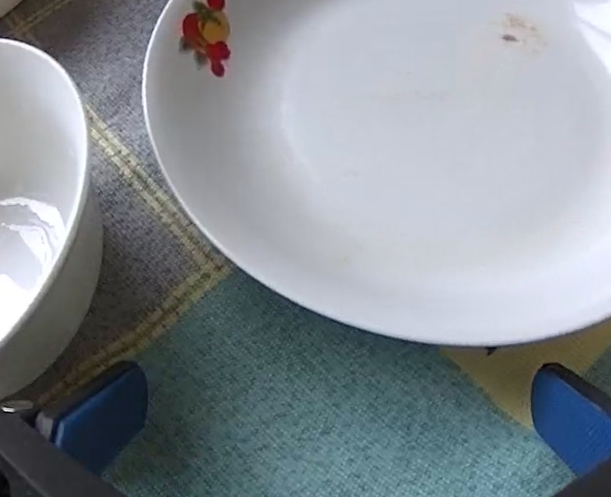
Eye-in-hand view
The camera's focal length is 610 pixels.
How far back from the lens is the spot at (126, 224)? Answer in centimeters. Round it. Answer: 19 centimeters
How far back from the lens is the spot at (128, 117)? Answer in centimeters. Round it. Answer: 21 centimeters
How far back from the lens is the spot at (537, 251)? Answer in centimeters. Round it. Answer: 16 centimeters
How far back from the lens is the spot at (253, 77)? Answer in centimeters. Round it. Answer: 20 centimeters
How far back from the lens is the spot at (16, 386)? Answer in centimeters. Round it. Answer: 15 centimeters
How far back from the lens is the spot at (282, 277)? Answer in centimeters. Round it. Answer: 14 centimeters
